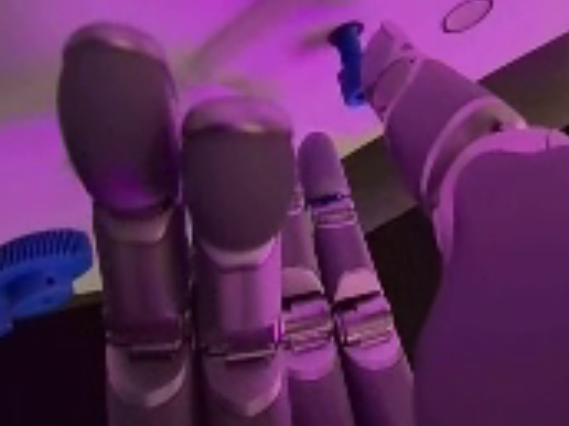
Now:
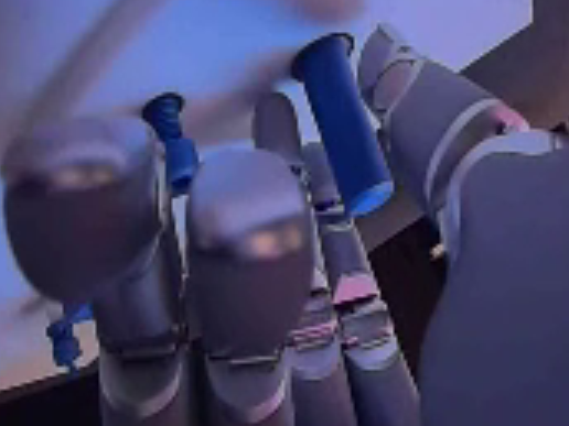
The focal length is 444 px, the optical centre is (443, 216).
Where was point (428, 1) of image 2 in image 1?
out of view
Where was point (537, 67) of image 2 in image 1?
out of view
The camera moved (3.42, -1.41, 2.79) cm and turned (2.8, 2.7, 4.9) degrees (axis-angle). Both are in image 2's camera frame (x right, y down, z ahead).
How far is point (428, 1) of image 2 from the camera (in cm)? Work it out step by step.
Same point in image 1: out of view, so can't triangulate
Depth: about 15.9 cm
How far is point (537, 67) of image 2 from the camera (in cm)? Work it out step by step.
Same point in image 1: out of view, so can't triangulate
Depth: about 31.5 cm
